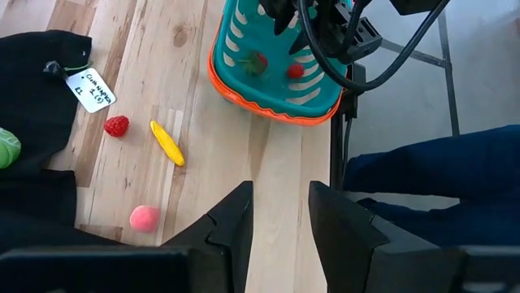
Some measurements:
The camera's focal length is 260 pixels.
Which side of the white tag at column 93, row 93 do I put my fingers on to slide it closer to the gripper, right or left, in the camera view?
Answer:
Left.
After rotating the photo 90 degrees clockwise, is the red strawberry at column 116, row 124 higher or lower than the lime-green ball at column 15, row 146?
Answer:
Lower.
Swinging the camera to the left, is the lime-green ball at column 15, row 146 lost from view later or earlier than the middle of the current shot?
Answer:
Later.
